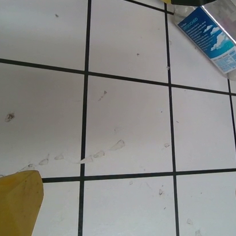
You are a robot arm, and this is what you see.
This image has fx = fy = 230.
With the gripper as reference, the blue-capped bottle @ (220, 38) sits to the right.
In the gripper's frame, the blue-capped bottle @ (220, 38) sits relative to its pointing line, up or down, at 18 millimetres up.
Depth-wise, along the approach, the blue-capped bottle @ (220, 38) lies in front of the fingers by 205 millimetres.
